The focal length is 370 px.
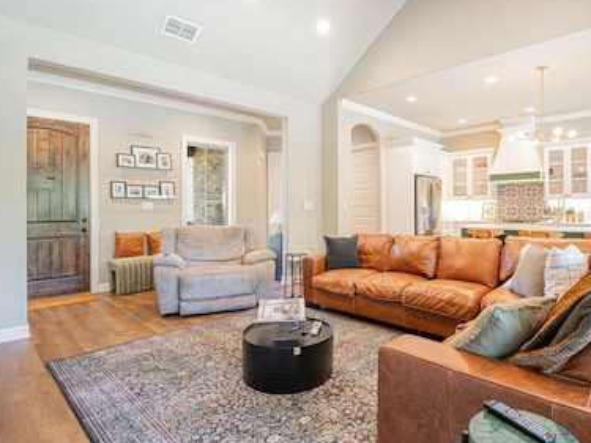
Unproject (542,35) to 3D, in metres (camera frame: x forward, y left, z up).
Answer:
(3.19, -2.44, 1.83)

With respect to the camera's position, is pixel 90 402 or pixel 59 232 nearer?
pixel 90 402

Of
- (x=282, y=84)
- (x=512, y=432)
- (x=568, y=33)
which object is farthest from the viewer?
(x=282, y=84)

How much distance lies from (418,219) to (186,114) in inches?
167

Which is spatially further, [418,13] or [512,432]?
[418,13]

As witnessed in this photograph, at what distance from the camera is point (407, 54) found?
176 inches

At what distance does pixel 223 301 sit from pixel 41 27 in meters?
3.10

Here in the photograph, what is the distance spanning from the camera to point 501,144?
5.35m

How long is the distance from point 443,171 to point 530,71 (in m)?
3.43

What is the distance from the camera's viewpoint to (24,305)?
3.69 m

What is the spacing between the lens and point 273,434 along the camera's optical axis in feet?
6.40

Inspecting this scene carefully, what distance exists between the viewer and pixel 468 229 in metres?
4.74

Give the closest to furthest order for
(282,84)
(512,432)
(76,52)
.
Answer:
(512,432), (76,52), (282,84)

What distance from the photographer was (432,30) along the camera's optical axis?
417 centimetres

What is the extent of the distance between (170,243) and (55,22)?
244cm

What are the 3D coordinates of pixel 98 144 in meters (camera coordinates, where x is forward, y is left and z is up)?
(5.45, 2.66, 1.10)

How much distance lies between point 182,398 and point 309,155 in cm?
407

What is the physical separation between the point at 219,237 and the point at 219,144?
2370mm

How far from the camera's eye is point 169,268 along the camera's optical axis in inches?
159

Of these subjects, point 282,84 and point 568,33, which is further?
point 282,84

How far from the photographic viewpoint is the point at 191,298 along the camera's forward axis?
400cm

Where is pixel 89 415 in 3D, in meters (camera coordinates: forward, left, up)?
(2.26, 1.10, -1.05)

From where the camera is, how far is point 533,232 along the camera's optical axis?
14.4 feet
